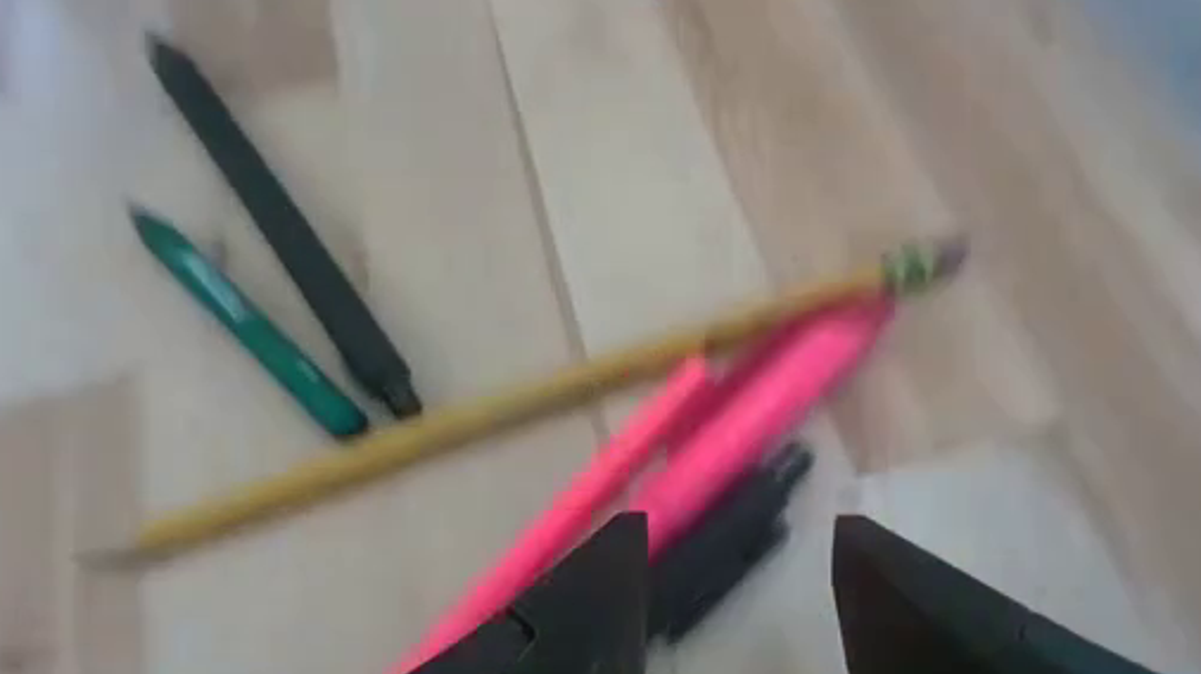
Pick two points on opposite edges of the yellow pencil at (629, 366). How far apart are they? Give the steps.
Actual span ≈ 19.4 cm
Edges: (87, 559), (963, 248)
Apparent span = sqrt((963 - 87)^2 + (559 - 248)^2) = 930 px
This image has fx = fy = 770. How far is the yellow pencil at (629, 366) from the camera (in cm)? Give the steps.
Depth = focal length * actual span / apparent span = 770 * 19.4 / 930 = 16.1 cm
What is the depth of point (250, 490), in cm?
15.4
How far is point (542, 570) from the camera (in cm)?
14.5
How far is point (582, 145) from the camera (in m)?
0.192
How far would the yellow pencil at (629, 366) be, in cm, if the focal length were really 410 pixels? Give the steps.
Depth = focal length * actual span / apparent span = 410 * 19.4 / 930 = 8.6 cm
